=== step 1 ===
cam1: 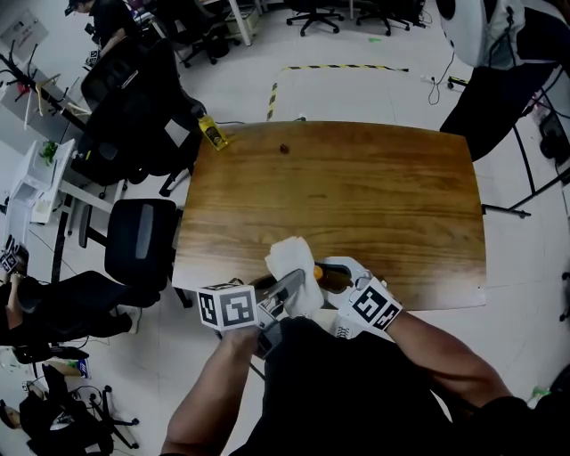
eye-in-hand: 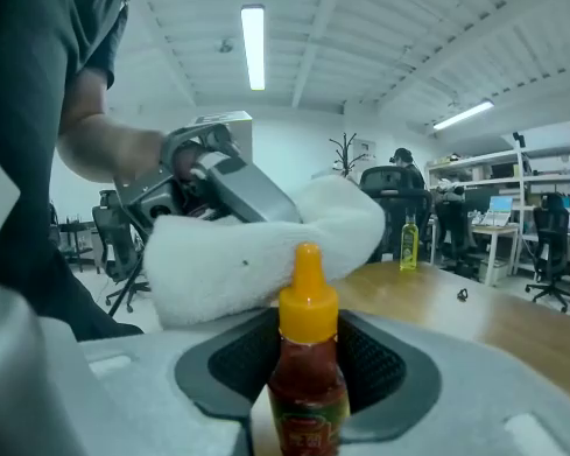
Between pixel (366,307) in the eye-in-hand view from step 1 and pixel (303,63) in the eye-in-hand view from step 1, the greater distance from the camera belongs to pixel (303,63) in the eye-in-hand view from step 1.
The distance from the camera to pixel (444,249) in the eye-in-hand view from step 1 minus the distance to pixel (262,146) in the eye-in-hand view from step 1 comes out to -1.07 m.
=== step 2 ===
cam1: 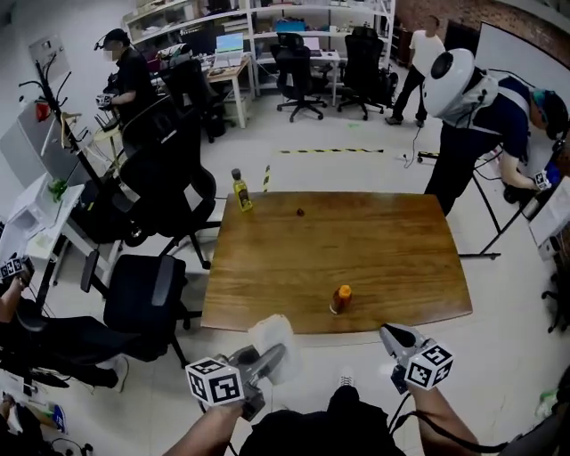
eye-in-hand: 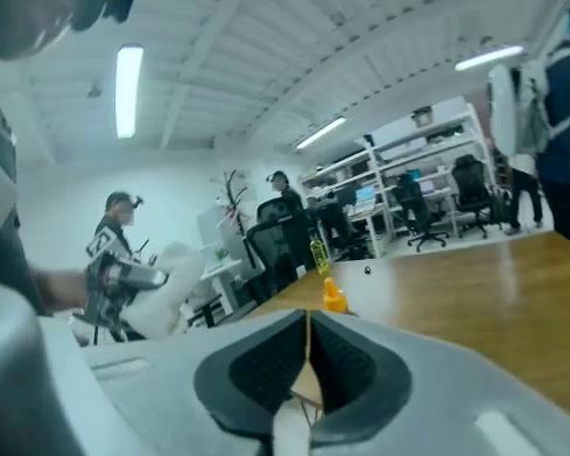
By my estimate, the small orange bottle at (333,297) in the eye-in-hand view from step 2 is 0.23 m from the camera.
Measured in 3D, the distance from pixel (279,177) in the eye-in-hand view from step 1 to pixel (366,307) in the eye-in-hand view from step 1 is 2.72 m.
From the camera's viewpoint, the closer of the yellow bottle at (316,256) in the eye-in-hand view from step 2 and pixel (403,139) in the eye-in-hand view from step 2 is the yellow bottle at (316,256) in the eye-in-hand view from step 2.
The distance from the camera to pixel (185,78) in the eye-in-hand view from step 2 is 1.45 m.
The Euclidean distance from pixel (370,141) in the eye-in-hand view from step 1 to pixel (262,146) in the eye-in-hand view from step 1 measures 1.92 m.
